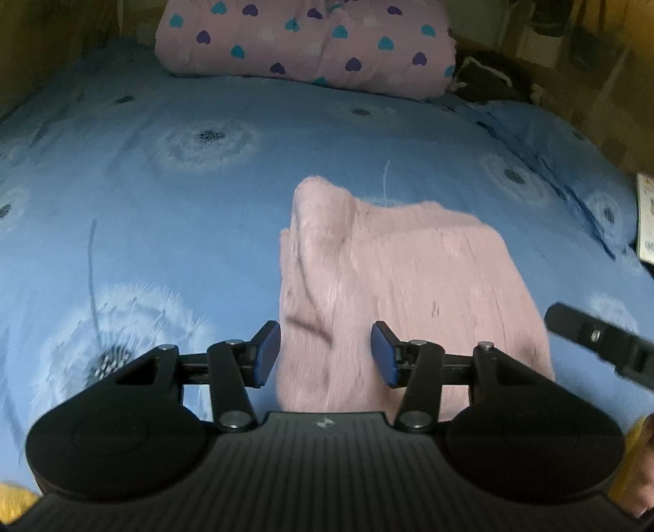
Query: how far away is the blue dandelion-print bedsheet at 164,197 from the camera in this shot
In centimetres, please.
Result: 33 cm from the camera.
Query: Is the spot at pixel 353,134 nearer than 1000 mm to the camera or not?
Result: Yep
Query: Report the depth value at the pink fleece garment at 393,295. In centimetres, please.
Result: It's about 21 cm away.
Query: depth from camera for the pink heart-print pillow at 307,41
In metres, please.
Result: Depth: 0.64 m.
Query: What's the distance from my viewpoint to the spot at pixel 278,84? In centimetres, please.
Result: 71 cm or so.
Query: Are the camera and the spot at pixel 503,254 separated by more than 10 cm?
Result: Yep
